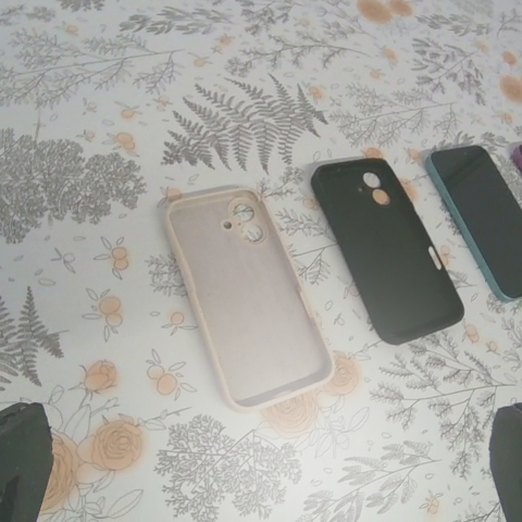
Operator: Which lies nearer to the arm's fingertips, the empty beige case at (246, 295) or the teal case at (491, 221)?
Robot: the empty beige case
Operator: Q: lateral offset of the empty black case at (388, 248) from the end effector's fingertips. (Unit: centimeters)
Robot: right by 9.3 cm
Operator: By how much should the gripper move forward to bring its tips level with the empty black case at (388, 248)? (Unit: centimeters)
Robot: 26.7 cm
